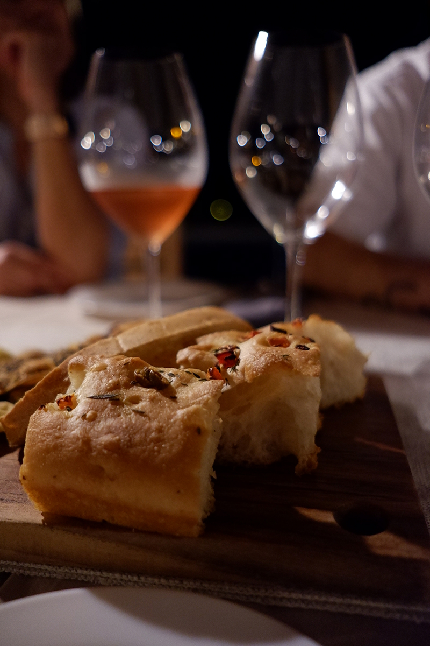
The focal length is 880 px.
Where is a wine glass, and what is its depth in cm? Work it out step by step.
Location: (297, 140)
Edge pixels: (287, 318), (301, 35)
Apparent size = √((301 - 287)² + (318 - 35)²) = 283 px
True size ≈ 20.0 cm
Distance from the camera = focal length × true size / apparent size = 880 × 20.0 / 283 = 62.2 cm
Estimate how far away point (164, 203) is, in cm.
71.3
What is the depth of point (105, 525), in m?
0.445
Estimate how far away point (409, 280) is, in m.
0.816
